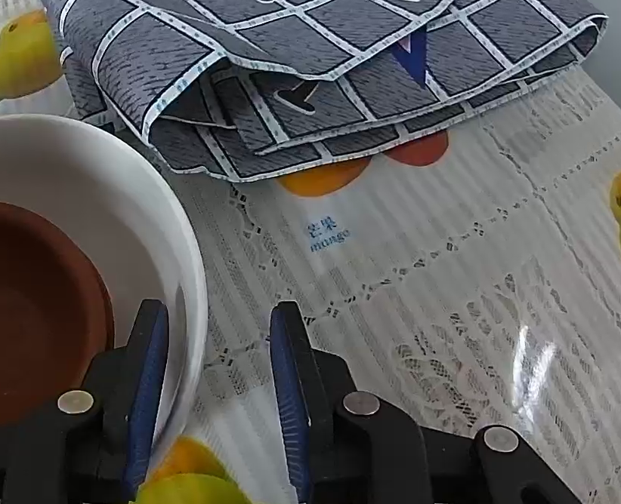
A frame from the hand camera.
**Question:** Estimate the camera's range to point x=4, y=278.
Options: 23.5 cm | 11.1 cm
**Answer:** 11.1 cm

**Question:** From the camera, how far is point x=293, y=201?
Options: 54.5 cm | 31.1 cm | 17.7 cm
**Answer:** 17.7 cm

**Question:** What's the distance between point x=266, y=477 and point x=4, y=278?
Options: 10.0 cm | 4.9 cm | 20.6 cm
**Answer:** 10.0 cm

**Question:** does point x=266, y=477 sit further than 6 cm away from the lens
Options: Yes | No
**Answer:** Yes

